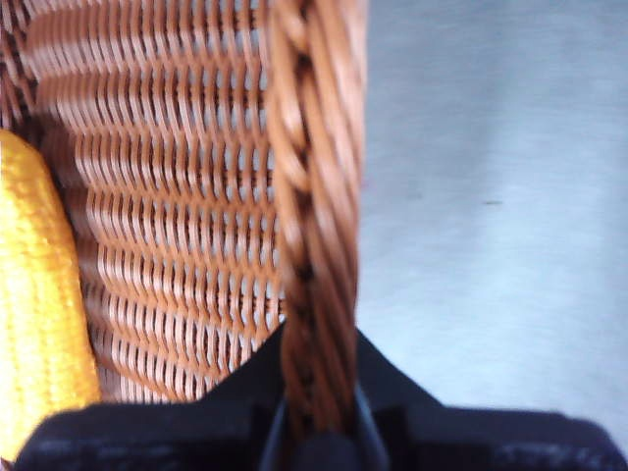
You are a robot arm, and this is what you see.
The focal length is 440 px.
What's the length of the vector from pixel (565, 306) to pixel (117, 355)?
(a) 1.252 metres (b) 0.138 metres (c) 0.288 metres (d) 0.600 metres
c

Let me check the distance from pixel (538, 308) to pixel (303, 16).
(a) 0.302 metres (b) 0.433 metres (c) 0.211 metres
a

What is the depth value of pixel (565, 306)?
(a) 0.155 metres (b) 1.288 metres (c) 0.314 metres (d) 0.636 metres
c

